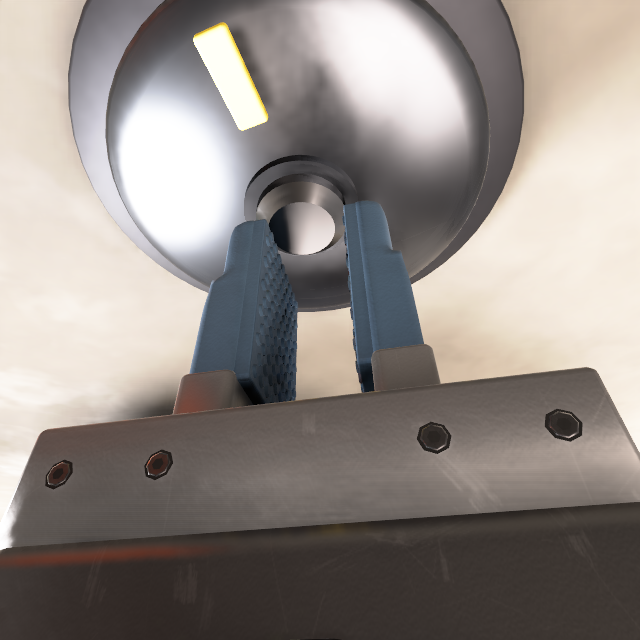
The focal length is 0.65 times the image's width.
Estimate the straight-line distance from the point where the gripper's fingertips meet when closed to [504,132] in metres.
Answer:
0.070

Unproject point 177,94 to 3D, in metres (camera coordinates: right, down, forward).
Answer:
(-0.037, -0.058, 0.108)

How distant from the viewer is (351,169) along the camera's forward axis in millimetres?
124

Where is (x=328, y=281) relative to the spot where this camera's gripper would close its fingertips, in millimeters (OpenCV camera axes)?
(4, 3, 33)

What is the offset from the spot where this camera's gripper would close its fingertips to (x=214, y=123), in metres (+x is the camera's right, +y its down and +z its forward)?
(-0.028, -0.035, -0.016)

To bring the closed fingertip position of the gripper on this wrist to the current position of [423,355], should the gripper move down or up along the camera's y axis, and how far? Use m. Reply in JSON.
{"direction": "down", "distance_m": 0.025}

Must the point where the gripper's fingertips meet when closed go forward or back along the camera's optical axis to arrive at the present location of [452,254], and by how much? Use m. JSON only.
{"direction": "forward", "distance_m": 0.042}

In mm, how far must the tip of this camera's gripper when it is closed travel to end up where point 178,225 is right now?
49

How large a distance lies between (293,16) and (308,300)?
9.8 cm

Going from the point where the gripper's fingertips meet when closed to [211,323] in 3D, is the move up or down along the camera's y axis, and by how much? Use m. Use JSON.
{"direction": "down", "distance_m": 0.019}

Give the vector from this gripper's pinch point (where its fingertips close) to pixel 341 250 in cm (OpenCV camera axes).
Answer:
(0.8, -0.6, 1.9)

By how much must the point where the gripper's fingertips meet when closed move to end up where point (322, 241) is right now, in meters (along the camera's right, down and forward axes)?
(0.001, -0.006, 0.001)

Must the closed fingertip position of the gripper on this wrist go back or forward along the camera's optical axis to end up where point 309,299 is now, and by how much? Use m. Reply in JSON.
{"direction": "forward", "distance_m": 0.042}

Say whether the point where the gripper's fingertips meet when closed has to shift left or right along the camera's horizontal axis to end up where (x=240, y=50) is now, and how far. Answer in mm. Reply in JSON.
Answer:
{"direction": "left", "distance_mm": 18}

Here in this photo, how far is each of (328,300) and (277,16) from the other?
99 mm

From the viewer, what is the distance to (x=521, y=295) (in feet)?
0.685

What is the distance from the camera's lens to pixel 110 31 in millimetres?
106

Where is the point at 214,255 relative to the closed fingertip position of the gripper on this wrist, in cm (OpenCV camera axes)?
(-3.7, -0.5, 2.1)

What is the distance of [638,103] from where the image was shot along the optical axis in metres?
0.136

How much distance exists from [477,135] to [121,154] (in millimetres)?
104
